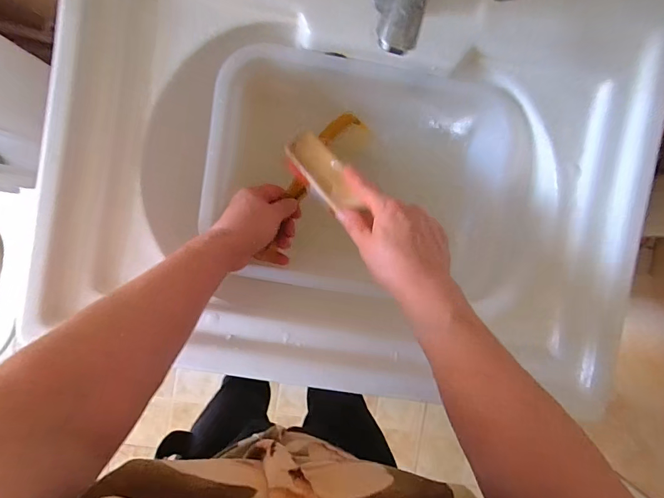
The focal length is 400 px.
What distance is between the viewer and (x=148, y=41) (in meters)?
0.380

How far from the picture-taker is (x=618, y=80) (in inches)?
16.62

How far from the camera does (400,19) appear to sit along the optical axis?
0.272m

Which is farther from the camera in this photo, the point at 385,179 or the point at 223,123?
the point at 385,179

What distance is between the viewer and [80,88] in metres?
0.355

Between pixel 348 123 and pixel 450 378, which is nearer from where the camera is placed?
pixel 450 378

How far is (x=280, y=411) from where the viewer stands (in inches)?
44.72

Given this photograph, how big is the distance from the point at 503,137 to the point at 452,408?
0.300 m

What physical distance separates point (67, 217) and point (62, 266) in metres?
0.045

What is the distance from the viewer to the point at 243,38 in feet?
1.293

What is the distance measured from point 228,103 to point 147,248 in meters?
0.171

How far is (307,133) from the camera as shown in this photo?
1.418ft

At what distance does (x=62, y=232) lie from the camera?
36.1 cm

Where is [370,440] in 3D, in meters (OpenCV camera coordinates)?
(0.059, 0.296, 0.612)

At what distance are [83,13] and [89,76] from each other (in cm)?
5.4

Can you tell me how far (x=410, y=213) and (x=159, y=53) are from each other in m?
0.288

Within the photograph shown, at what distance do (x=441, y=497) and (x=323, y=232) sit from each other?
0.994 ft

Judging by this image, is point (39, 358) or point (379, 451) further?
point (379, 451)

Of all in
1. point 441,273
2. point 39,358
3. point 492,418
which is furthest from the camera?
point 441,273

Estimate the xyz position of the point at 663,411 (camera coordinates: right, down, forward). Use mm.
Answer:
(627, 308, 750)

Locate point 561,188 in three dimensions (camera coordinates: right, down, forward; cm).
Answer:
(25.7, -6.8, 44.3)

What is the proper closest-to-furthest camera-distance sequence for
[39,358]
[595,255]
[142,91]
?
[39,358], [142,91], [595,255]

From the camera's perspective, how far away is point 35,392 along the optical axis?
20.3 cm
